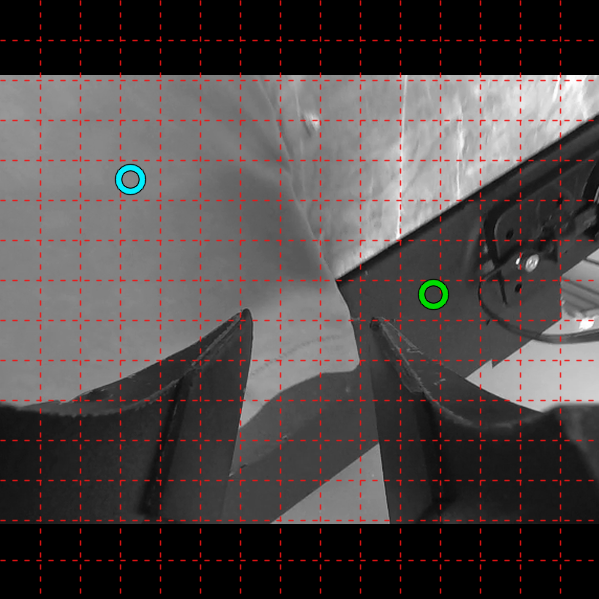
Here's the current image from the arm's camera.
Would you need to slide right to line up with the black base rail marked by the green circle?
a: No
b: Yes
b
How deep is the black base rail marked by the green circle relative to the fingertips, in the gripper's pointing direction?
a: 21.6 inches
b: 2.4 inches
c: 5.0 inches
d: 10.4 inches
b
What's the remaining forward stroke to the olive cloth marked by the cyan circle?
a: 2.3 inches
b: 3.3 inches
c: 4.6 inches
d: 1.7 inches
d
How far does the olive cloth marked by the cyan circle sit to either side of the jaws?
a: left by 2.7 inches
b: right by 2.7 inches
a
